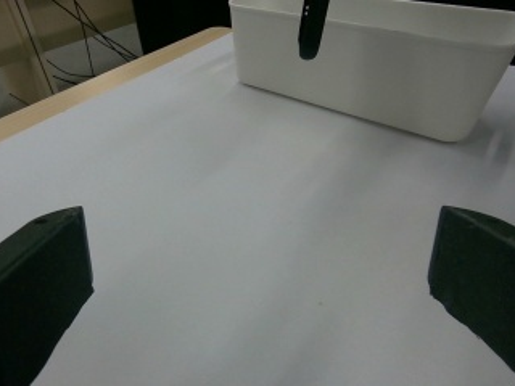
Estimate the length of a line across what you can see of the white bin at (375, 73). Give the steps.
Actual span ≈ 26.2 cm
Opposite edges: (235, 51), (501, 78)
Span in the image = √((501 - 235)² + (78 - 51)²) = 267 px
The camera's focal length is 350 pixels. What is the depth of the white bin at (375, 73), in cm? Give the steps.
Depth = focal length × actual span / span in the image = 350 × 26.2 / 267 = 34.3 cm
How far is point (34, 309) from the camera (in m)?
0.067
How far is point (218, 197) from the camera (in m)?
0.293
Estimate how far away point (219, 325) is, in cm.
20.7
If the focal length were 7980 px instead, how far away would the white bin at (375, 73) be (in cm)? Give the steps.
Depth = focal length × actual span / span in the image = 7980 × 26.2 / 267 = 783.1 cm
